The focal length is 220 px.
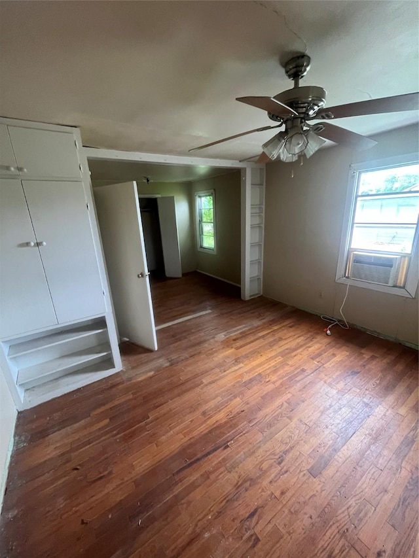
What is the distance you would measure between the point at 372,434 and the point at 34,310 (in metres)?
2.94

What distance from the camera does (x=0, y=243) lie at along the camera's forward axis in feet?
5.61

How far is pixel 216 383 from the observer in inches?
87.0

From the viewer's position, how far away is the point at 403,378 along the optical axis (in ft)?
7.11

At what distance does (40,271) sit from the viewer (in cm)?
189

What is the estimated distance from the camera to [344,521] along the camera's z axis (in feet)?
3.97

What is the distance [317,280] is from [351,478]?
2.49 meters

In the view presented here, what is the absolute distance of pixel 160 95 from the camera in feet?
4.66

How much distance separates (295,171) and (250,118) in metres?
1.84

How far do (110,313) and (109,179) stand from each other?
3.38 metres

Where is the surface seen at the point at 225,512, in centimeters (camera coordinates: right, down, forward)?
(9, 135, 126)

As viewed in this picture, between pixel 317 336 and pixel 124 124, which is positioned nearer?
pixel 124 124

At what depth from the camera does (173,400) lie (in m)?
2.04

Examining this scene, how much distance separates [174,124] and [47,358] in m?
2.63

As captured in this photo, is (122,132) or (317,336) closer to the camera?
(122,132)

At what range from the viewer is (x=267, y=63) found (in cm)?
116

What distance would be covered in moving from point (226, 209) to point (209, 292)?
6.11 feet

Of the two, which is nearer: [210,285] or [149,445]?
[149,445]

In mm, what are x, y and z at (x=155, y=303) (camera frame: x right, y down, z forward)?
(-1042, 480, 4207)

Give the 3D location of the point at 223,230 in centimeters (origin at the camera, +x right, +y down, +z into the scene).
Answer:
(33, -112, 505)

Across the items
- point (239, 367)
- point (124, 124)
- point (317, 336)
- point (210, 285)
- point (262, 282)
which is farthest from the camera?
point (210, 285)

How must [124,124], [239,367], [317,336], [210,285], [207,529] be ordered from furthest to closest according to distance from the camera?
[210,285] > [317,336] > [239,367] > [124,124] > [207,529]

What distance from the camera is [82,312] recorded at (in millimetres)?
2145
